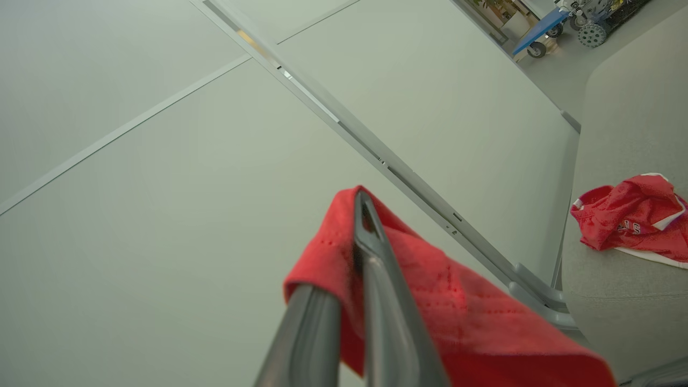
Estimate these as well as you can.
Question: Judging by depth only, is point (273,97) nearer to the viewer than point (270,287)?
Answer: No

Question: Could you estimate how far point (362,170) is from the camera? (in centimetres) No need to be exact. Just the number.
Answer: 67

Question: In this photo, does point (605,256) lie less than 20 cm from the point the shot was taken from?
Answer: No

